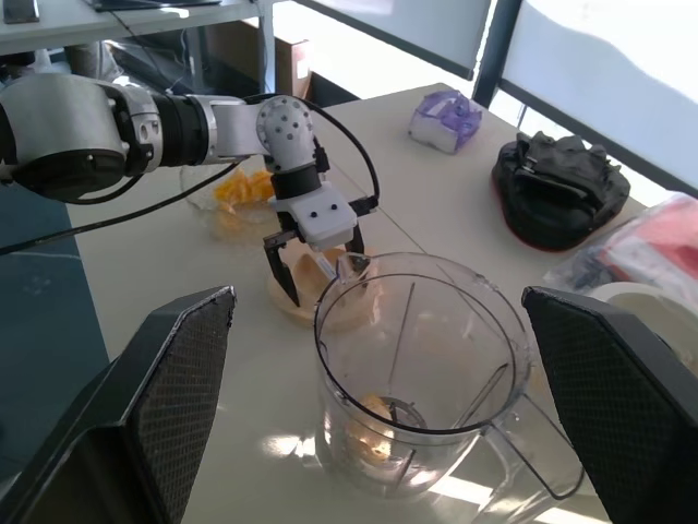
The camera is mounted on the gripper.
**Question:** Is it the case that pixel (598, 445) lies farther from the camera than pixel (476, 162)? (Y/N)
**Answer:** N

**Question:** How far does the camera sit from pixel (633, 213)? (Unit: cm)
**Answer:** 65.9 cm

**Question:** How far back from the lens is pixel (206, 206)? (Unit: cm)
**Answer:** 57.4 cm

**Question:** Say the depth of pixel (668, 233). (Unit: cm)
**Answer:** 52.6 cm

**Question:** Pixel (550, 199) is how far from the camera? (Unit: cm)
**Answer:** 59.5 cm

